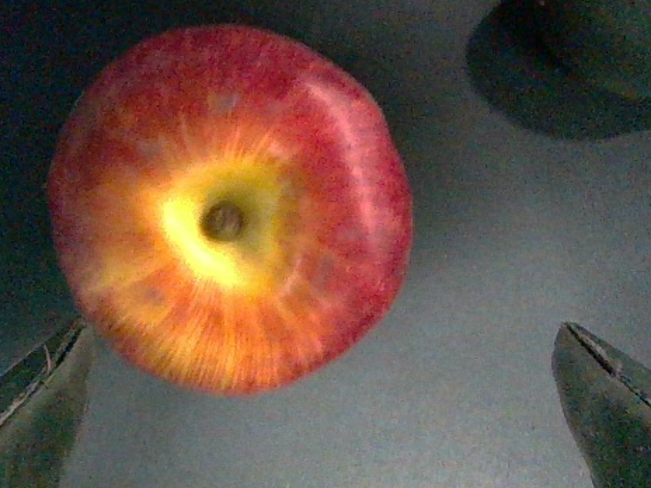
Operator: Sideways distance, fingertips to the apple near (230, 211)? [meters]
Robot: left: 0.016 m
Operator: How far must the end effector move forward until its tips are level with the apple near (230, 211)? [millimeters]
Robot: 12 mm
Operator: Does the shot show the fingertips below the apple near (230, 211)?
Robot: yes
